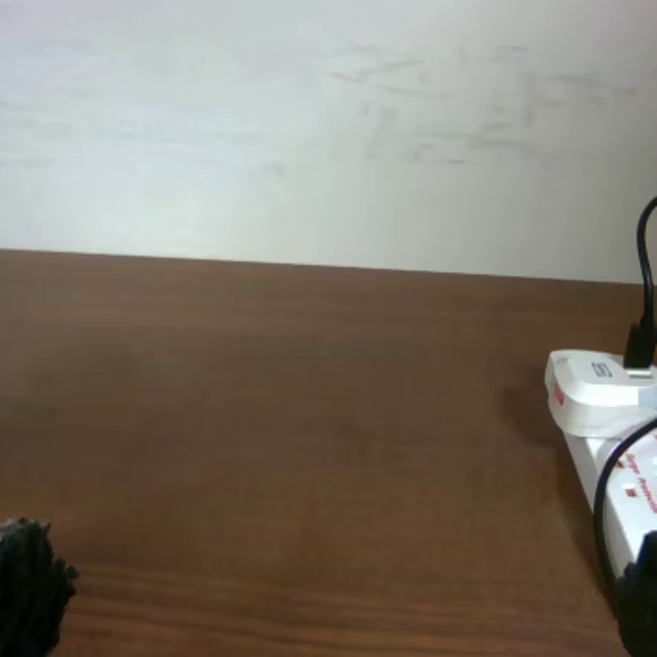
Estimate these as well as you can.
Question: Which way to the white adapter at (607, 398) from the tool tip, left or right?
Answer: Right.

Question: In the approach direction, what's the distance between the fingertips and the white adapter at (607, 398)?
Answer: About 227 mm.

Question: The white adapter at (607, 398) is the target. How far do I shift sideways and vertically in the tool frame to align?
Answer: 147 mm right; 105 mm down.

